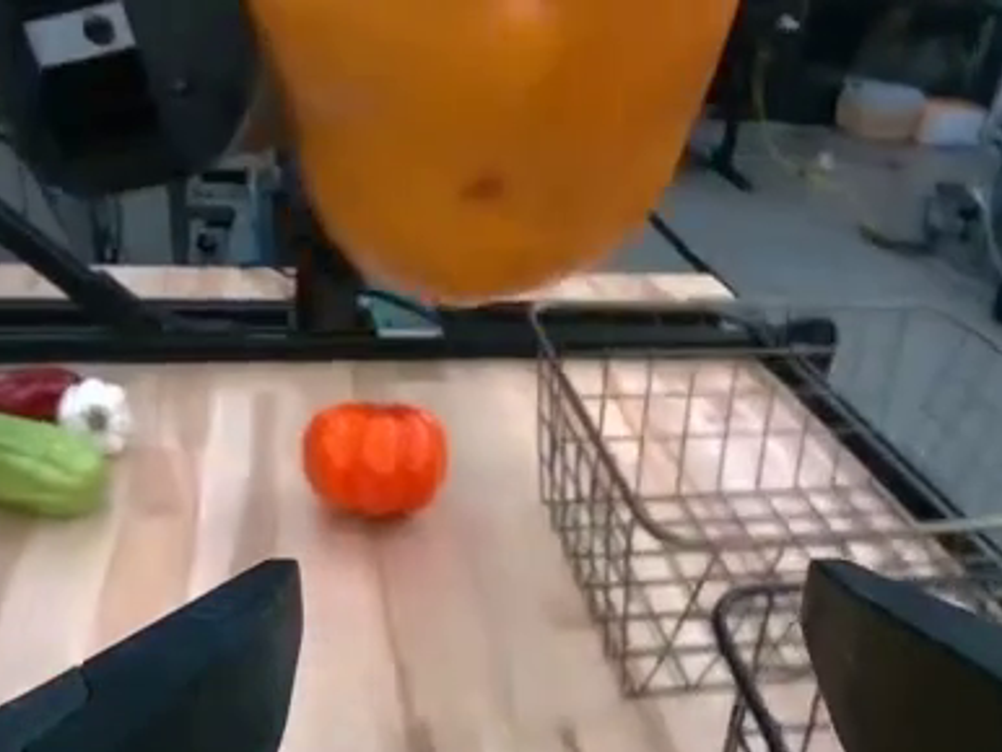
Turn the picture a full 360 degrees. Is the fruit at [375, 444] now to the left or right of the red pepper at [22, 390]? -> Right.
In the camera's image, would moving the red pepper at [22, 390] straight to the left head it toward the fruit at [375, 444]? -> No.
